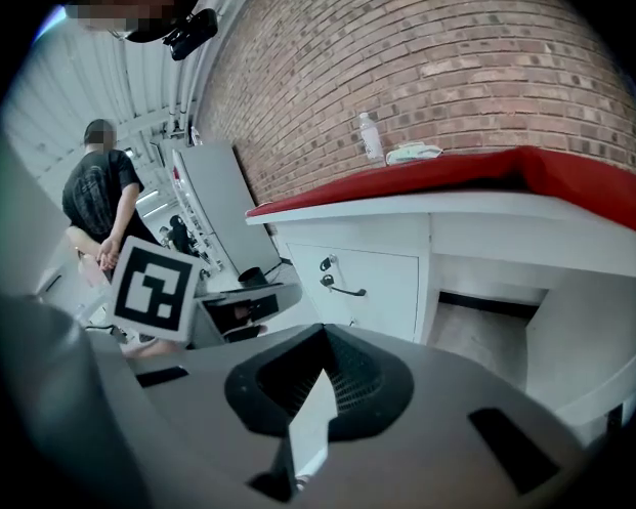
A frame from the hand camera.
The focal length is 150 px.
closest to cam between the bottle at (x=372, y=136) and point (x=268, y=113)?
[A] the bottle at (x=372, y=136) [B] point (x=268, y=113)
[A]
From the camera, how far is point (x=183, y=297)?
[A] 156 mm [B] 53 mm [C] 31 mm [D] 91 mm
[D]
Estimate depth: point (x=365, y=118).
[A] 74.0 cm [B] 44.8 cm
[B]
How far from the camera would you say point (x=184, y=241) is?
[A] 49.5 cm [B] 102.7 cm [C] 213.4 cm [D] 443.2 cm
[C]
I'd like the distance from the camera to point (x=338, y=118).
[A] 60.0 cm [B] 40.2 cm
[A]
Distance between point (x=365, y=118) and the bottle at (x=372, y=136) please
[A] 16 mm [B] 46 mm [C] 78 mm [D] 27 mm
[C]
